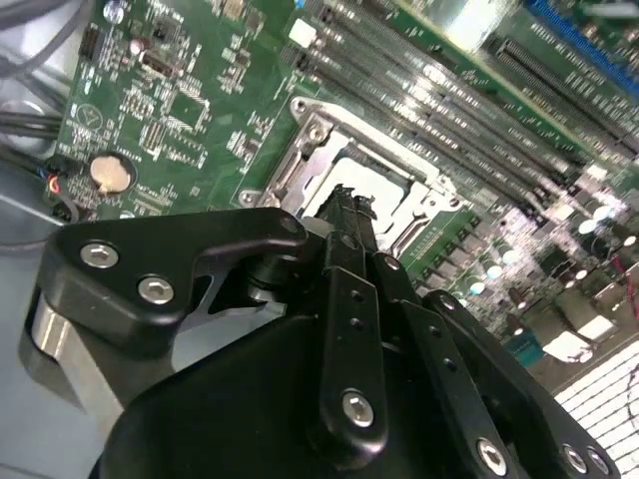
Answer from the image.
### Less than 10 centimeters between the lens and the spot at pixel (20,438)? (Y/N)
N.

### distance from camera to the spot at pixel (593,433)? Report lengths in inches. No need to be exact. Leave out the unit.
8

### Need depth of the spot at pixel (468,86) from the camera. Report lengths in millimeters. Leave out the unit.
175

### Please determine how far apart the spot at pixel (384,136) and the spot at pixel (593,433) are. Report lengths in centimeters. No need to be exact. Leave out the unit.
19

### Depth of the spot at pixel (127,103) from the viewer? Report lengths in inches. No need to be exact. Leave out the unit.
7

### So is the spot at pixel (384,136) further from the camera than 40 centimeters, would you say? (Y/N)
N.

